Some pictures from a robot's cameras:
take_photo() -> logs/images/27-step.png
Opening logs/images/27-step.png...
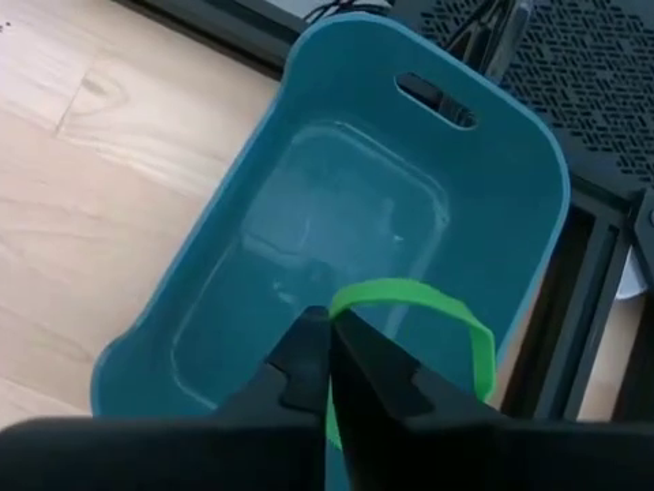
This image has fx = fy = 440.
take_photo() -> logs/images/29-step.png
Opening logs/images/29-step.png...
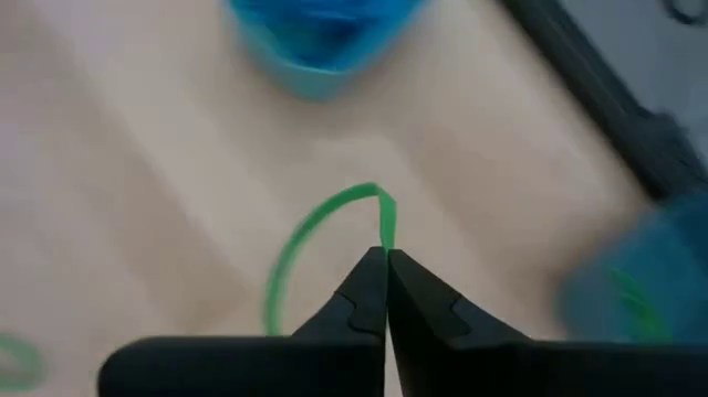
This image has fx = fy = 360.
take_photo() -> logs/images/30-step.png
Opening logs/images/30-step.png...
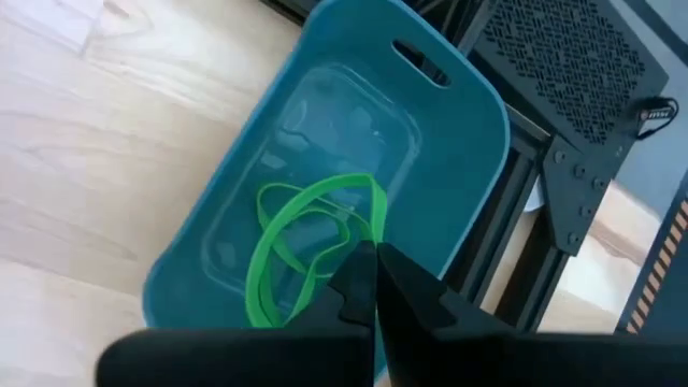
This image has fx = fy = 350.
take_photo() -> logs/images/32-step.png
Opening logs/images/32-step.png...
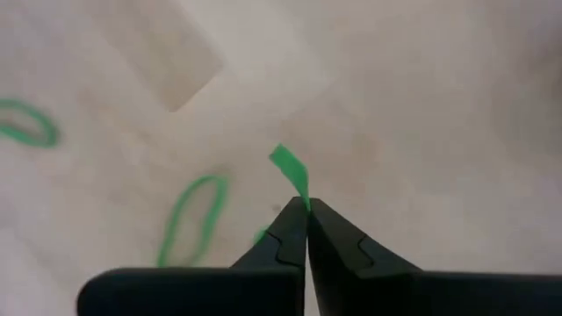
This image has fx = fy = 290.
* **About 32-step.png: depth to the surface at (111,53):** 0.178 metres.
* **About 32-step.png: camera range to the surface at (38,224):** 0.192 metres.
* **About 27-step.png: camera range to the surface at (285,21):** 0.180 metres.
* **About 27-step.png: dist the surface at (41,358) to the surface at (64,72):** 0.115 metres.
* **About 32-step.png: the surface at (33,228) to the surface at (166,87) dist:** 0.134 metres.
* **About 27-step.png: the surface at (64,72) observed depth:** 0.173 metres.
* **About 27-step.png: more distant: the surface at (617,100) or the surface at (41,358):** The surface at (617,100).
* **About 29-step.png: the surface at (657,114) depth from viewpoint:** 0.317 metres.
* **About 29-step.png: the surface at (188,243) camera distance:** 0.228 metres.
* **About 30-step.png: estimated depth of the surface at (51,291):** 0.157 metres.
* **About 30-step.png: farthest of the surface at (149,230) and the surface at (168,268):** The surface at (149,230).
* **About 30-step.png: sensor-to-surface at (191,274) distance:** 0.166 metres.
